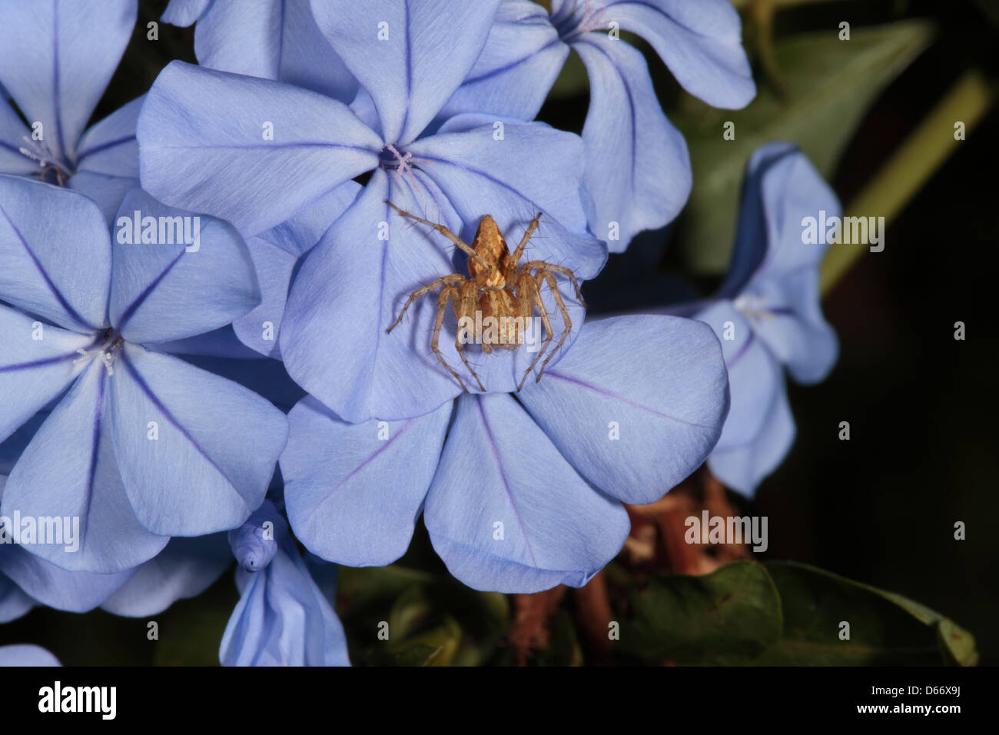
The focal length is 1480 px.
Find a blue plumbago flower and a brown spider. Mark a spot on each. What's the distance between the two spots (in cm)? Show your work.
Blue plumbago flower: at (518, 462), depth ≈ 10.3 cm
Brown spider: at (493, 294), depth ≈ 9.8 cm
Gap in the image plane ≈ 1.2 cm
Depth gap = 10.3 - 9.8 = 0.5 cm
Total distance = √(gap in the image plane² + depth gap²) = √(1.2² + 0.5²) = 1.3 cm
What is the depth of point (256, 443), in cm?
9.4
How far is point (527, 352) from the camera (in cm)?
9.9
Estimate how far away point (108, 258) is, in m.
0.095
